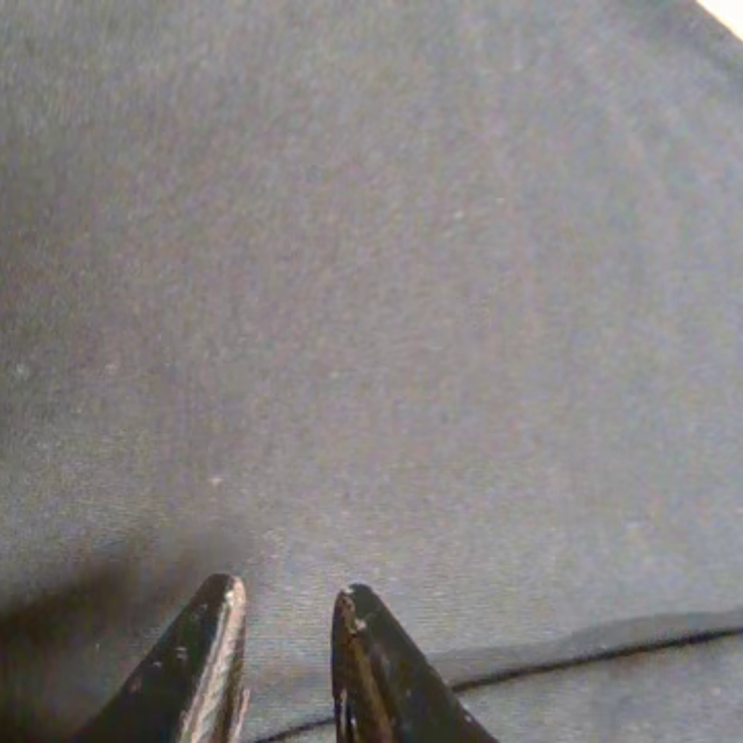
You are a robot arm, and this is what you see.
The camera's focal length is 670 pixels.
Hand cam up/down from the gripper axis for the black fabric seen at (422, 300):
up
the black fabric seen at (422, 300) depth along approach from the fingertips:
0.072m
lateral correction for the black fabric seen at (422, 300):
0.030m right
